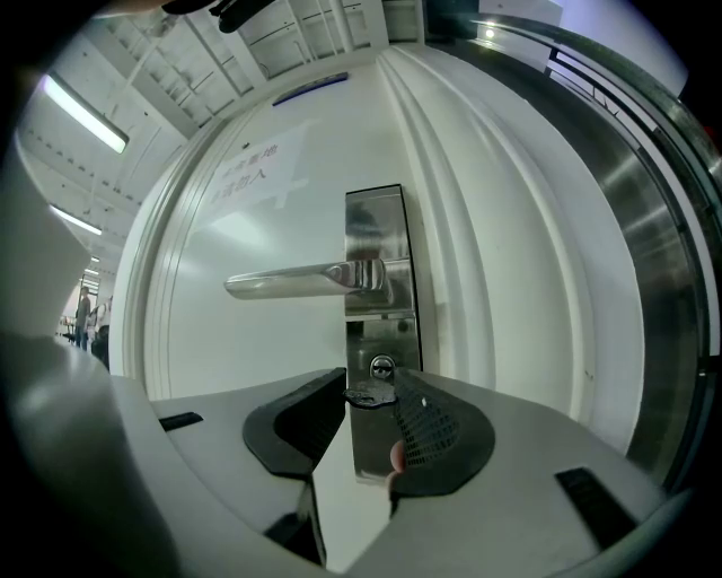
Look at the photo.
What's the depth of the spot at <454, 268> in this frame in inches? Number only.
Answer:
4.8
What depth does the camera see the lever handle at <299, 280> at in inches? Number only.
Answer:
4.2
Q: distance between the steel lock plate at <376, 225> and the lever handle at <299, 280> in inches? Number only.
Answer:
4.1
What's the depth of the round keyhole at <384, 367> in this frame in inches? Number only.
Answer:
5.3
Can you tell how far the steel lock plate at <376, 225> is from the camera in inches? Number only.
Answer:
6.8
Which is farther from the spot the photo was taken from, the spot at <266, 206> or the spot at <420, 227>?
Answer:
spot at <266, 206>
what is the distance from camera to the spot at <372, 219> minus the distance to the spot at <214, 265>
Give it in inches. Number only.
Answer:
-2.4
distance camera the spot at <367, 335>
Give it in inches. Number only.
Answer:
5.7
